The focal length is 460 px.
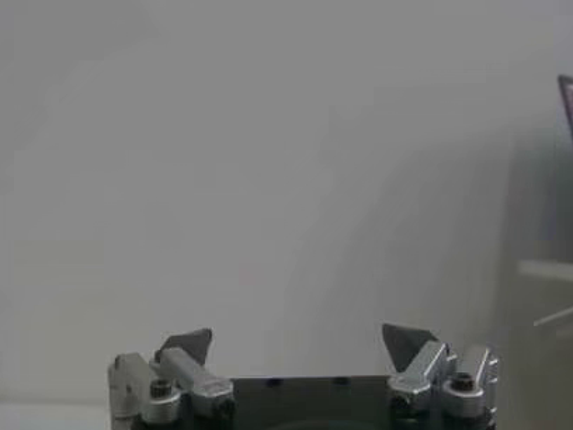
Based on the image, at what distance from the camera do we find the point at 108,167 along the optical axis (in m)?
0.535

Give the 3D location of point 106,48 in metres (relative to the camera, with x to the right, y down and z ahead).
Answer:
(-0.206, -0.189, 0.536)

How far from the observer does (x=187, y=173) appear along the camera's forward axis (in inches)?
22.01

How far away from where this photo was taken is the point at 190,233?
22.00 inches

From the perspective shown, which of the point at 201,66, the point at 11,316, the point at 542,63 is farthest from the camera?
the point at 542,63

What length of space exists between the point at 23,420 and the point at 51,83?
36.0 centimetres

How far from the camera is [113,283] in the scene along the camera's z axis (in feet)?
1.750

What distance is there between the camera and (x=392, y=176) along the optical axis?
634 mm

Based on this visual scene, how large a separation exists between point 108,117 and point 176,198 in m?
0.119

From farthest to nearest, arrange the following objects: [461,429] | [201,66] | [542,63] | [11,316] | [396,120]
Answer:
[542,63]
[396,120]
[201,66]
[11,316]
[461,429]

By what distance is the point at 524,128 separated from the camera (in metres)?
0.697

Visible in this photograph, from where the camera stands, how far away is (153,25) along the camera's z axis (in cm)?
55.0

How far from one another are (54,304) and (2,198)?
12.8 cm

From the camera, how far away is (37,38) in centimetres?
51.7

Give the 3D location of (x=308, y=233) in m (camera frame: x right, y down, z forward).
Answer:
(0.028, 0.025, 0.599)

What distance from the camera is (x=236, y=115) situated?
57.6 centimetres

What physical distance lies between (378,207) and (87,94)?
38.4 centimetres

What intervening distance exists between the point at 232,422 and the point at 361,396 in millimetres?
45

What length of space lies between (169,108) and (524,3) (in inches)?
21.59

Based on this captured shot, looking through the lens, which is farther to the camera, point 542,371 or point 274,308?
point 542,371

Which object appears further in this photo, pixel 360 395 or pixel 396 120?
pixel 396 120

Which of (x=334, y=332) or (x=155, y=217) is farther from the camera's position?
(x=334, y=332)

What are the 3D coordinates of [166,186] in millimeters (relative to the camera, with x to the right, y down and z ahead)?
(-143, -34, 552)
